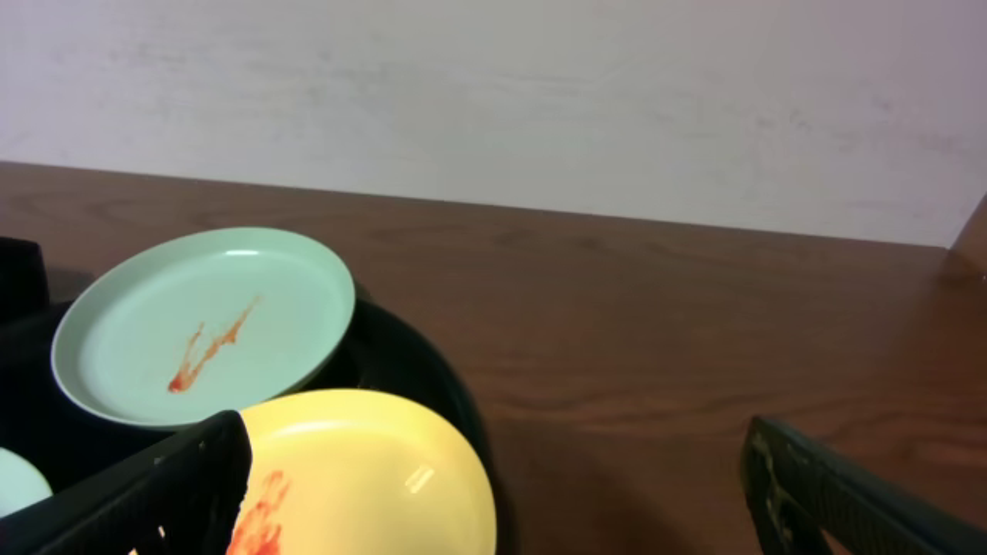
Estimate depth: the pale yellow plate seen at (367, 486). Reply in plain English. 25.4 cm.
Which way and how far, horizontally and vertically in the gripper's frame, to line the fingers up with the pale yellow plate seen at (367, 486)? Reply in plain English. Shift 6.2 cm to the left and 13.2 cm down.
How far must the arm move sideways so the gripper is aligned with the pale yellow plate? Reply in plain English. Just about 6.2 cm to the left.
